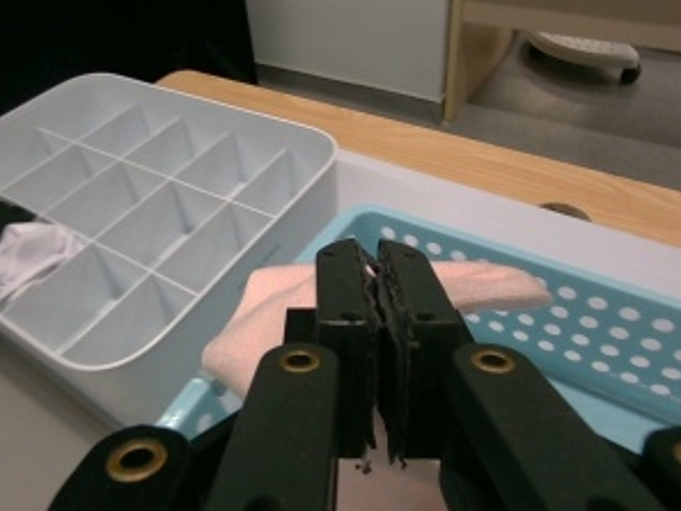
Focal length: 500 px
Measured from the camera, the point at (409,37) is 1.47 m away.
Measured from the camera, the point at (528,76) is 1.75 m away.
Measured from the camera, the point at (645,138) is 1.45 m away.
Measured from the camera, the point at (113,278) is 0.36 m away.
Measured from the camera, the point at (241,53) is 1.49 m away.
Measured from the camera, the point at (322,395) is 0.06 m away.
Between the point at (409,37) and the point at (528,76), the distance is 0.54 m.
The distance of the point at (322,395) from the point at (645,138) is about 1.68 m.
